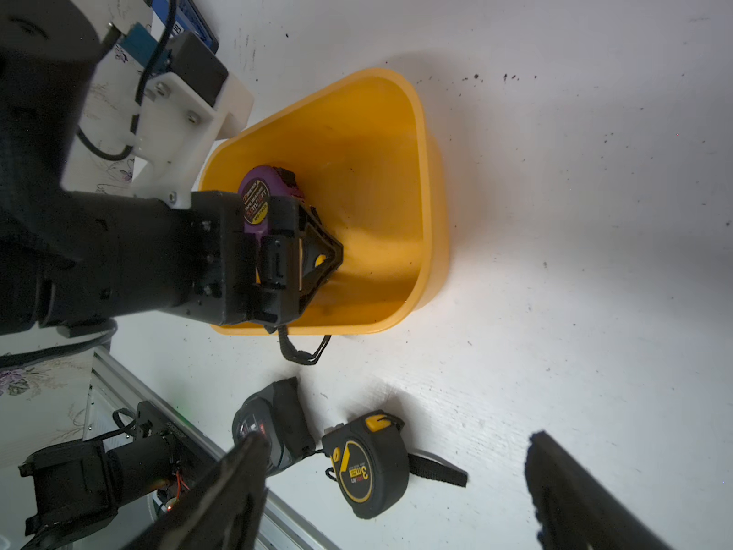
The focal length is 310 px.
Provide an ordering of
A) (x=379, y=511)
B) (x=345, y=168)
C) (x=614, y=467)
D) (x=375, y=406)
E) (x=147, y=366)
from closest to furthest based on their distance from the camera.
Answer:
(x=614, y=467), (x=379, y=511), (x=375, y=406), (x=345, y=168), (x=147, y=366)

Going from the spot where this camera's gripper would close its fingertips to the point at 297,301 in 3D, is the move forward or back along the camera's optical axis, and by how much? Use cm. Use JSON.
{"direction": "forward", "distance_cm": 8.3}

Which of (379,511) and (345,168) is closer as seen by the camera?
(379,511)

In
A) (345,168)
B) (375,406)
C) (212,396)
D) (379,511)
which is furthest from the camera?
(212,396)

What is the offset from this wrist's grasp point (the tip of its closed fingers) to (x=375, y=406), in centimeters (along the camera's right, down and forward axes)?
(0.1, 5.5, 17.1)

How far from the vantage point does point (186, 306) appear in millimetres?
180

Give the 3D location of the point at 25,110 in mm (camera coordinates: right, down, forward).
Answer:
(-98, -44, 97)

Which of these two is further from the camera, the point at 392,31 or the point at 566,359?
the point at 392,31

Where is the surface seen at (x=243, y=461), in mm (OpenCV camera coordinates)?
(-31, 44, 81)

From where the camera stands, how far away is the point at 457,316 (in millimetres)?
229

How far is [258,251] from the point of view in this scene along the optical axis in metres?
0.182

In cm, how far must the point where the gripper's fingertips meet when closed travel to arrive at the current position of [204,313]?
12.6

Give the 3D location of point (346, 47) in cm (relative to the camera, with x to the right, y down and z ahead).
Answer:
(-1.8, -20.7, 30.2)

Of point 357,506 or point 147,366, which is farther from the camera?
point 147,366

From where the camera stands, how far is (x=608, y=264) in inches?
6.97

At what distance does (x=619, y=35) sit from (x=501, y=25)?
7.8 cm

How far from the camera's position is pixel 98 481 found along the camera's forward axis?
0.364 metres

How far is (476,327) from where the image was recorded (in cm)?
22.1

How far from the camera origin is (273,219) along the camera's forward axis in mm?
176

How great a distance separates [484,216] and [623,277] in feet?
0.302

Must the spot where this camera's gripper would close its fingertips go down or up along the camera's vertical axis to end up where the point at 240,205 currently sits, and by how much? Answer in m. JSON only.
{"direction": "up", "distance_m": 0.085}

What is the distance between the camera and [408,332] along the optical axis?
0.824 ft

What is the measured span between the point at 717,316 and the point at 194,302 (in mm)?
282

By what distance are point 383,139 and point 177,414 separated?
0.436 m

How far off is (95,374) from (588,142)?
80.5cm

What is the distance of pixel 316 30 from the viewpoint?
327 mm

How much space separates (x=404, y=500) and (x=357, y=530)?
0.060 metres
